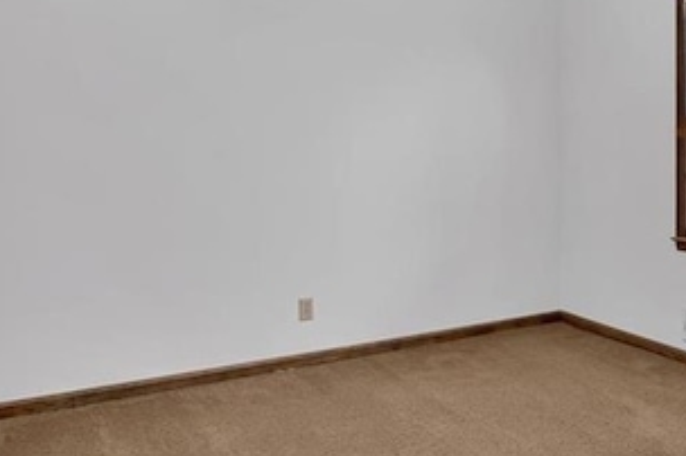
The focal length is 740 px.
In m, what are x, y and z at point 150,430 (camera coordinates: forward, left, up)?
(3.42, 0.82, -0.86)

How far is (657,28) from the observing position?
411cm

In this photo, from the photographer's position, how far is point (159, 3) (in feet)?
12.2

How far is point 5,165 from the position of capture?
353 cm

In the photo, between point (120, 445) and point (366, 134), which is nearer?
point (120, 445)

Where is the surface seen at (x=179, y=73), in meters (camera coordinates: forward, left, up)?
(3.80, 0.83, 0.80)

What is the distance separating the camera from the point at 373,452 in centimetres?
311

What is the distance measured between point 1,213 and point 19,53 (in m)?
0.74

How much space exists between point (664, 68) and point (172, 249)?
9.57 ft

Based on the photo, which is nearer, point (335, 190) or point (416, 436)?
point (416, 436)

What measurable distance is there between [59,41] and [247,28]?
0.93 m

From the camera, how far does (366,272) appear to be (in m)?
4.41

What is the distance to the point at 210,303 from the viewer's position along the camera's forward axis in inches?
158

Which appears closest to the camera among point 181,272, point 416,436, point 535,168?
point 416,436

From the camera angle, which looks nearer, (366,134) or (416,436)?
(416,436)

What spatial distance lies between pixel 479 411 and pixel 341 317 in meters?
1.12

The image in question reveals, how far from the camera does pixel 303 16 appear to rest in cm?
408

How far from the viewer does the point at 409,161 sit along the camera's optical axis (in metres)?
4.49

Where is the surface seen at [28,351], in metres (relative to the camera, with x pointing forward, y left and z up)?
(3.65, 1.44, -0.55)

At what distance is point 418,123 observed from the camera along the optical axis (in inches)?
177

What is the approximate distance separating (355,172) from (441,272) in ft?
2.88

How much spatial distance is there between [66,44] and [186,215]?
101 centimetres

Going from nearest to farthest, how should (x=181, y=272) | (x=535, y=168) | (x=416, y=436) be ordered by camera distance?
(x=416, y=436) < (x=181, y=272) < (x=535, y=168)
